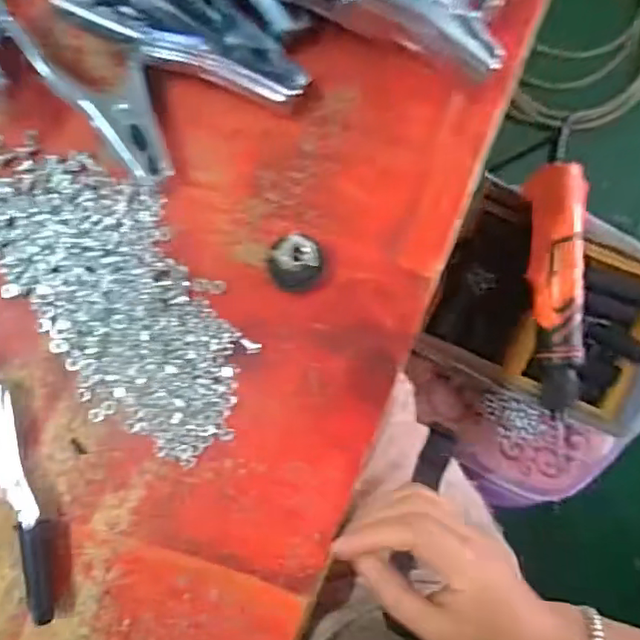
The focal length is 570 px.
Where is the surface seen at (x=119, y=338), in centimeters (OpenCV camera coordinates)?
(-12.0, 1.1, 31.8)

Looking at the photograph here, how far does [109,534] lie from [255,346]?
0.145 meters

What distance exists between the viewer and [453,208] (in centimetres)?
36.2

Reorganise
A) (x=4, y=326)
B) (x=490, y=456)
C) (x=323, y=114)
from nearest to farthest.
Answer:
(x=4, y=326)
(x=323, y=114)
(x=490, y=456)

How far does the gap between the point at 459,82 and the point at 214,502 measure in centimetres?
27.6

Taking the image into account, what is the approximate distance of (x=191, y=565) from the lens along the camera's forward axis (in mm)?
320

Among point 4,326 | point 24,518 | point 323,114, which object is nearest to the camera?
point 24,518

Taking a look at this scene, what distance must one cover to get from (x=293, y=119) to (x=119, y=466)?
230mm

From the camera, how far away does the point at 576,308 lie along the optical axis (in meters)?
0.606

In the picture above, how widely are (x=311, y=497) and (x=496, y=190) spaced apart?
431mm

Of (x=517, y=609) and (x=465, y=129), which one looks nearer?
(x=517, y=609)

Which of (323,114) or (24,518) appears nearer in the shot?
(24,518)

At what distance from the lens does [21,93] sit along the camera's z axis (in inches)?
13.35

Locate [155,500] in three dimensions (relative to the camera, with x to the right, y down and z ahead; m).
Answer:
(-0.101, 0.110, 0.319)

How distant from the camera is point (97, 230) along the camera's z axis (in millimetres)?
329

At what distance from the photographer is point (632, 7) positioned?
130.9 cm

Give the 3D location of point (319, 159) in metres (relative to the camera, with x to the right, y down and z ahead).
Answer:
(-0.007, -0.089, 0.359)

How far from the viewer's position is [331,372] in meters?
0.339

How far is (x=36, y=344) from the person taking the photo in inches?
12.60

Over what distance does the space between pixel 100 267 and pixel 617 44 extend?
1282 mm

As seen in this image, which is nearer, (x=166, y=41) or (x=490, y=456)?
(x=166, y=41)

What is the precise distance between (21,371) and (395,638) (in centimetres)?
29.0

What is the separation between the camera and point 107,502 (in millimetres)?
317
